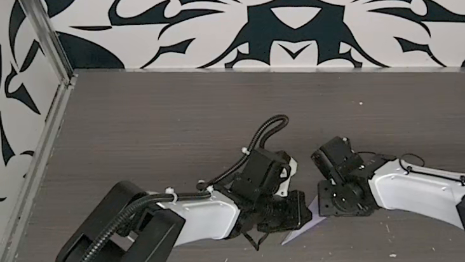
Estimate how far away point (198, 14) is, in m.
1.157
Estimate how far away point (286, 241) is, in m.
0.936
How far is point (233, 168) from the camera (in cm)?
79.6
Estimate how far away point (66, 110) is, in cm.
120.3
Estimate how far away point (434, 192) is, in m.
0.596
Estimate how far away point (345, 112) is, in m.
1.205
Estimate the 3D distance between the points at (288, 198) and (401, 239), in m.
0.258
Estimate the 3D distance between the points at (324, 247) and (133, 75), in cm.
68.4
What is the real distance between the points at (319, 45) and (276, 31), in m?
0.127
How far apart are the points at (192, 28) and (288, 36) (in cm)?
24.0
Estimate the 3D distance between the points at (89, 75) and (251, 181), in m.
0.704
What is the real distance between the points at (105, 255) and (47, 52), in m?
0.852
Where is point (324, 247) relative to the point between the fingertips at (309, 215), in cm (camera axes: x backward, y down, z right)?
1.6, 5.7, 2.9
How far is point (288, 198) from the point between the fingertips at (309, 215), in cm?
10.6
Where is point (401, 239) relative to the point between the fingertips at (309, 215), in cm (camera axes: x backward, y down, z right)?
0.3, 4.6, 18.2
